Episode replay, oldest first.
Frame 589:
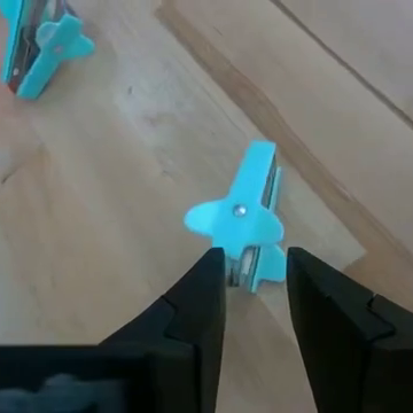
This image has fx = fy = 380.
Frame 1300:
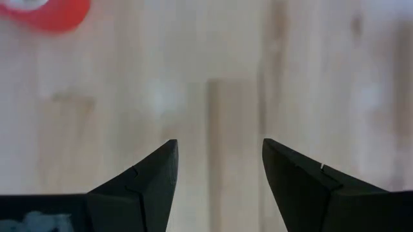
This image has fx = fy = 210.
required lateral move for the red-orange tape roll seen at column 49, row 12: left
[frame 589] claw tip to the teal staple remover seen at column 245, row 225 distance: 3.2cm
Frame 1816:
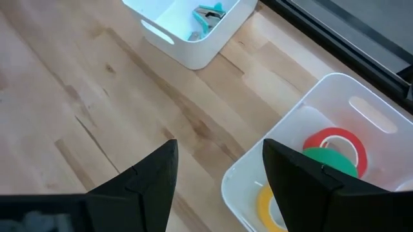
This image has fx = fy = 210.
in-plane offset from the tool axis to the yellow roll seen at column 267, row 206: right by 6.2cm; down by 12.8cm
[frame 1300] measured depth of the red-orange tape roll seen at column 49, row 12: 13.7cm
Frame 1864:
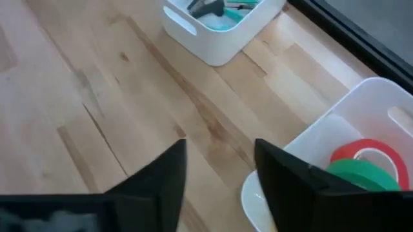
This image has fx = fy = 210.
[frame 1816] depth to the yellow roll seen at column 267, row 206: 24.2cm
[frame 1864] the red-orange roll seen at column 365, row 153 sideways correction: right by 15.0cm
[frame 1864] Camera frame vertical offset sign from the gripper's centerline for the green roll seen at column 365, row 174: down
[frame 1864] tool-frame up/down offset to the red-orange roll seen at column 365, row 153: down by 5.3cm
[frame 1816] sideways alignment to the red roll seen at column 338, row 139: right by 14.2cm
